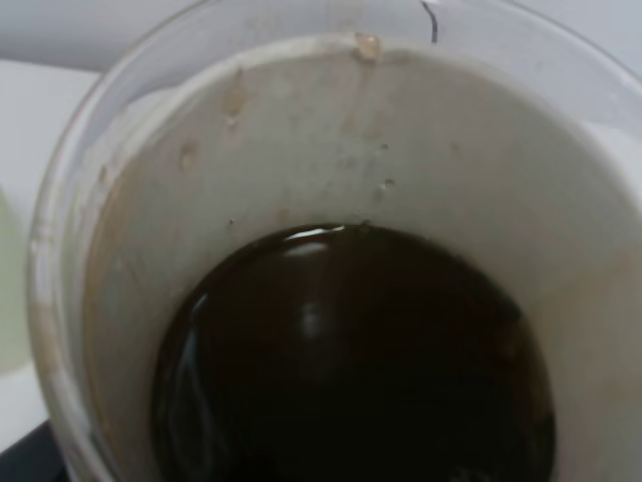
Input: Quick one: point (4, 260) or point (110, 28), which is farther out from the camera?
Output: point (110, 28)
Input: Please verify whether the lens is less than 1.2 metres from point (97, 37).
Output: Yes
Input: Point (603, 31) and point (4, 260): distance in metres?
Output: 0.37
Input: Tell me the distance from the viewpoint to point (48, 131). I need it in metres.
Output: 0.43
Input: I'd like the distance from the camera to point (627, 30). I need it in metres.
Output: 0.39
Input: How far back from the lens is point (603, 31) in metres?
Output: 0.39
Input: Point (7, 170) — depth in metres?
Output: 0.40
